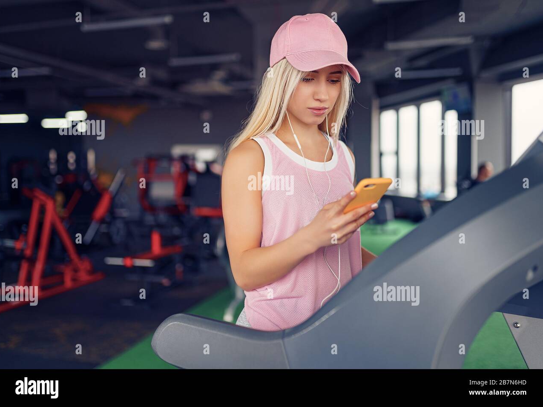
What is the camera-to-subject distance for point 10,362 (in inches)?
119

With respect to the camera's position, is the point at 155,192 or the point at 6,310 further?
the point at 155,192

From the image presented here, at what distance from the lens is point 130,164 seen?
47.7ft

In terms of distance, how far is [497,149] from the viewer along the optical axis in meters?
8.35

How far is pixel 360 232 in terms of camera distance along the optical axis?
99 centimetres

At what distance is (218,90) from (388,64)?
487 centimetres

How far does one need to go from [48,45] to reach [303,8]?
5.39 meters

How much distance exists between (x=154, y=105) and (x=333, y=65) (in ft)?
47.4

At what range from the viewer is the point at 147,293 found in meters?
4.47

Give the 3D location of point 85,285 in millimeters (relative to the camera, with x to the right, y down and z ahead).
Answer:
(-2062, 913, 5110)

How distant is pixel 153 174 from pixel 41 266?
2604mm

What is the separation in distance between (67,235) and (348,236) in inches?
193

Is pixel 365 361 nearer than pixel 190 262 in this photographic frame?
Yes

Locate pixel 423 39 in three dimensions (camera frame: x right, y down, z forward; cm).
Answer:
(223, -240, 678)

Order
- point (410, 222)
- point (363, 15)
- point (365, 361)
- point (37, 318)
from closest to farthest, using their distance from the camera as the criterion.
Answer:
1. point (365, 361)
2. point (37, 318)
3. point (363, 15)
4. point (410, 222)

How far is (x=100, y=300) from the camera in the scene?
14.8 ft

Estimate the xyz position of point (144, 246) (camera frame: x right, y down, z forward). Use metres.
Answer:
(-2.18, 0.74, 7.94)

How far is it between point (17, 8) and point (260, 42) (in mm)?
3662

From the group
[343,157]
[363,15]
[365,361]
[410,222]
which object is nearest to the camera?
[365,361]

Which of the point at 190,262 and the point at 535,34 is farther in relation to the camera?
the point at 535,34

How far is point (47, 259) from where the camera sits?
630 cm

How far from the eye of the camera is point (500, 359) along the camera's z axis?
286 centimetres

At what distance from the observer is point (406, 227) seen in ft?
31.3
